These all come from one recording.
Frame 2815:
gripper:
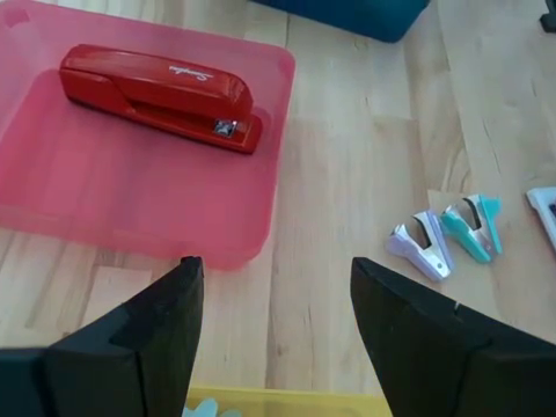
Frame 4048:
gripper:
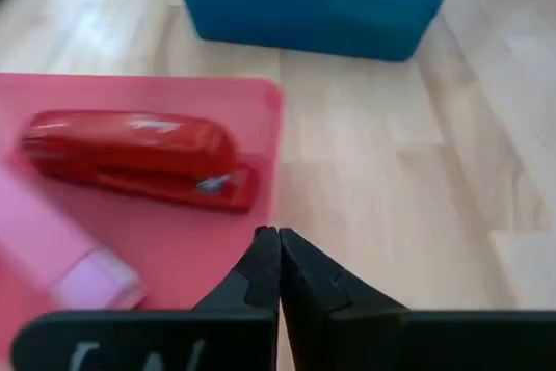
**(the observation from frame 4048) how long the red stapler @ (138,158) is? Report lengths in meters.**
0.170

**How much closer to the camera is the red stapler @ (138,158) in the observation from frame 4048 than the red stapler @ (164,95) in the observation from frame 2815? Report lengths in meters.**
0.084

